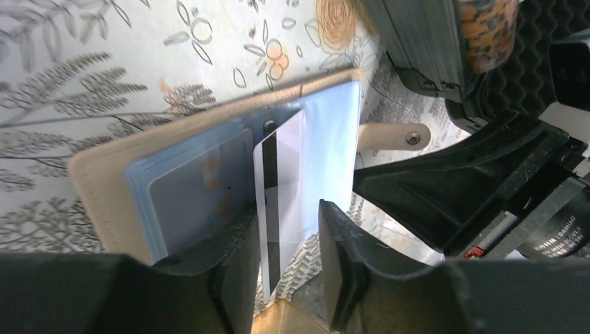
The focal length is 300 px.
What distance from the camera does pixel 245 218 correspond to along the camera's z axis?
114mm

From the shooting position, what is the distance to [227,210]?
13.8cm

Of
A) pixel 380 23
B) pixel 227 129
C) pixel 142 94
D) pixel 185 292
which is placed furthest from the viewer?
pixel 380 23

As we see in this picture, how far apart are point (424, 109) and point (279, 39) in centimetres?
22.5

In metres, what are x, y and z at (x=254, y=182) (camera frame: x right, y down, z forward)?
(-0.021, 0.006, 0.147)

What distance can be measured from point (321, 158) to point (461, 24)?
0.344 feet

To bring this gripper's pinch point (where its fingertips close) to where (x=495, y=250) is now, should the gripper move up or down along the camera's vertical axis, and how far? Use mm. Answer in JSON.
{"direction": "down", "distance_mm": 32}

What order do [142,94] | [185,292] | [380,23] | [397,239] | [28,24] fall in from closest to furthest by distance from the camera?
1. [185,292]
2. [28,24]
3. [142,94]
4. [380,23]
5. [397,239]

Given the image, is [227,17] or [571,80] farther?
[571,80]

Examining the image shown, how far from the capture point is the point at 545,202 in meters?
0.167

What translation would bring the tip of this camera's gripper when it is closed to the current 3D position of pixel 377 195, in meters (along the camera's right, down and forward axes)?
(0.061, -0.001, 0.067)

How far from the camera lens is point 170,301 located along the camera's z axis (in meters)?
0.048

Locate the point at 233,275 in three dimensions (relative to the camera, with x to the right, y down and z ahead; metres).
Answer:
(-0.017, 0.029, 0.082)

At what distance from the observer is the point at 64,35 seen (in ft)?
0.259

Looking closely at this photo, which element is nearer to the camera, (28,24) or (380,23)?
(28,24)

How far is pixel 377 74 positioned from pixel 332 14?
0.230ft

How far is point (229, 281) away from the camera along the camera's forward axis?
78 millimetres

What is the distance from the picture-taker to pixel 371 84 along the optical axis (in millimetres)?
211

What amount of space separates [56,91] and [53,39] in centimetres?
1.3

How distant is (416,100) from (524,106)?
93 millimetres

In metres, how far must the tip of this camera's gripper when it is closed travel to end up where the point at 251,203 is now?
0.020

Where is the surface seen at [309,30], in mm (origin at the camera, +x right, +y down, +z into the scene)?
(7, -69, 147)

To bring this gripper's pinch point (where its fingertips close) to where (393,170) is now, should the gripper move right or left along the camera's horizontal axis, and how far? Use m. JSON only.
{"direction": "right", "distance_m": 0.069}

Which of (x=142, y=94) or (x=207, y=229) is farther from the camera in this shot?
(x=207, y=229)

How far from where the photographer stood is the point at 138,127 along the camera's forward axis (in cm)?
10.1

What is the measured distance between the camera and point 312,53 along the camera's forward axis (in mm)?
154

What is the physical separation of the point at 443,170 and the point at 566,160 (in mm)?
63
